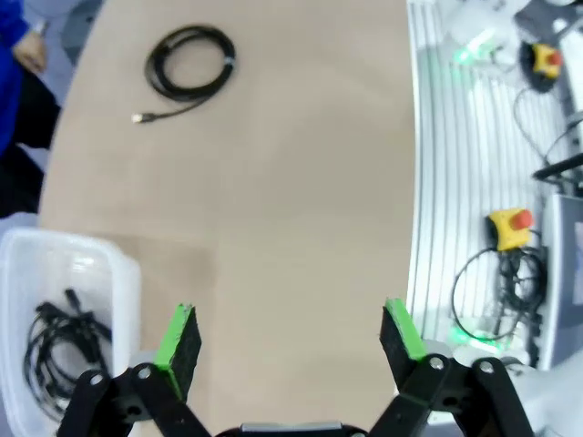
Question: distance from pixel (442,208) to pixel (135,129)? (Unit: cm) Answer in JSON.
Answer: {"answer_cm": 58.4}

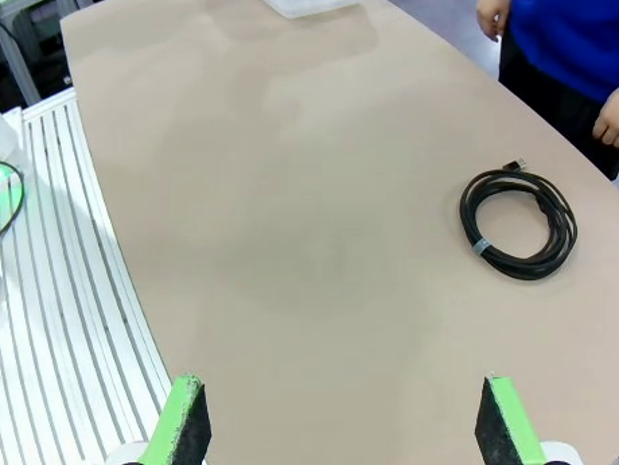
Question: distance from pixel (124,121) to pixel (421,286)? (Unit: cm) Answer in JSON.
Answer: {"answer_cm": 48.2}

